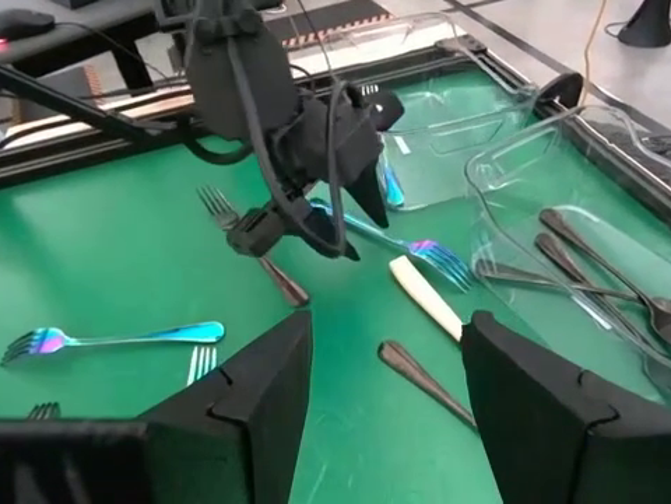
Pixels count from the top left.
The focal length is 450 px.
Prompt: How far are the point at <586, 146> and the point at <506, 170> from each other (cm)? Just the number.
Response: 9.5

Prompt: Estimate, in the real 3D scene, the distance from the point at <380, 214> to the point at <196, 311>. Give it in cm. Just the number.
Response: 19.6

Prompt: Report the depth value at the point at <196, 311>. Give it in cm. Just the number.
Response: 42.8

Prompt: Taking depth into account, what's the distance between the point at <21, 377> and the point at <217, 230> (cm)? Just the number.
Response: 22.3

Prompt: Find the depth of the point at <21, 377>. Give it in cm. Just the number.
Response: 39.9

